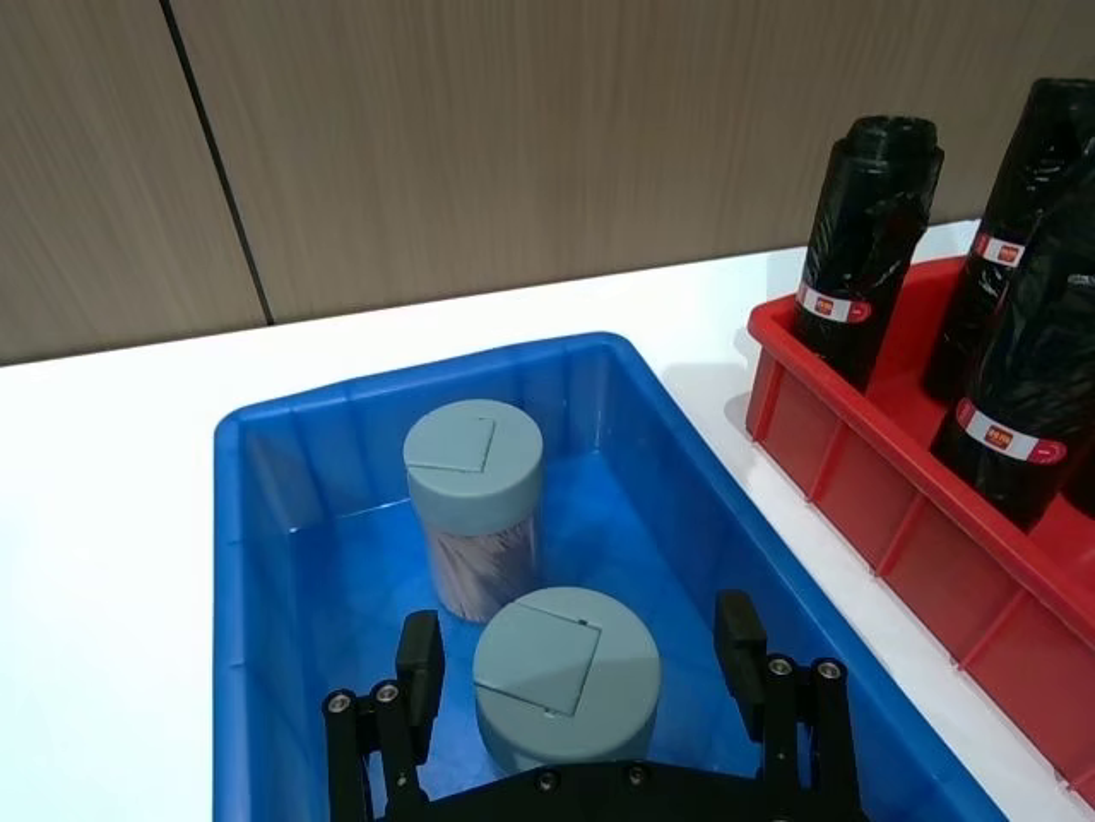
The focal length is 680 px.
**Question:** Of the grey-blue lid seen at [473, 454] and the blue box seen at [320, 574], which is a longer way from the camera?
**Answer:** The blue box sits farther back.

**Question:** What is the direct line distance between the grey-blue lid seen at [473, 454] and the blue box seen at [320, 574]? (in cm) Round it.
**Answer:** It comes to 11cm.

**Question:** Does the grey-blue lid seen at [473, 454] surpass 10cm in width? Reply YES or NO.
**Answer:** NO

